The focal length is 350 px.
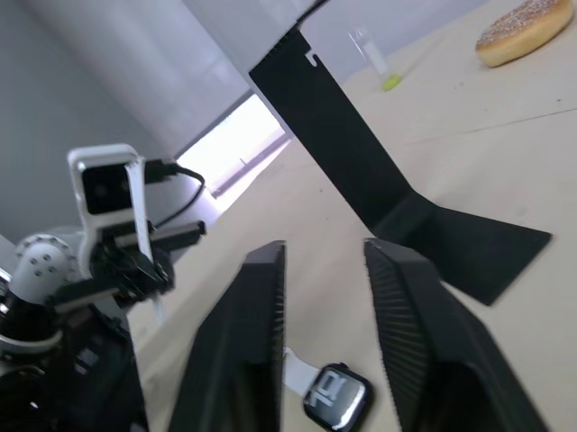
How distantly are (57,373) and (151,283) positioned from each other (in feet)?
0.871

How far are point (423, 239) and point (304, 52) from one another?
15.6 centimetres

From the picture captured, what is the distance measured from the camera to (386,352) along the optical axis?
0.081 metres

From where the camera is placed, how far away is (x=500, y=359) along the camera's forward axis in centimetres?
6.0

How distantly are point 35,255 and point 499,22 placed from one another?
0.536 m

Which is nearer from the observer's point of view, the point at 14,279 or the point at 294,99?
the point at 294,99

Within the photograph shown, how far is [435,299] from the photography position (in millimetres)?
68

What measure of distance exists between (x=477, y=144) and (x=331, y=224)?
0.159 m

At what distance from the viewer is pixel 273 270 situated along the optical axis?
0.077 m

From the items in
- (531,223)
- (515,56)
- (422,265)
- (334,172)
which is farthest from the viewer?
(515,56)

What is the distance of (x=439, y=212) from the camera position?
0.269m

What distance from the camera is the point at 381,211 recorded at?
28.4 centimetres

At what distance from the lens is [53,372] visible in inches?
14.23

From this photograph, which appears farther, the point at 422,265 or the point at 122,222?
the point at 122,222

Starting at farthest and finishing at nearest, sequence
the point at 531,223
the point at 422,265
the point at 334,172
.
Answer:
the point at 334,172, the point at 531,223, the point at 422,265

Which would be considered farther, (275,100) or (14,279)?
(14,279)

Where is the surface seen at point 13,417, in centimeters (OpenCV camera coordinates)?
(-25.5, 19.1, 33.0)

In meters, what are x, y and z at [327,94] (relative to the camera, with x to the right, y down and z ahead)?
(0.028, -0.081, 0.242)

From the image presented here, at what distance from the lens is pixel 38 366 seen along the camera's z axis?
1.131ft

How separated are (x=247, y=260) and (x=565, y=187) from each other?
0.744 ft

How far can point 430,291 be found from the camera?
6.9cm

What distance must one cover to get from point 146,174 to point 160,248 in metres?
0.059

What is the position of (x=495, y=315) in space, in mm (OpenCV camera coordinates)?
(111, 54, 186)
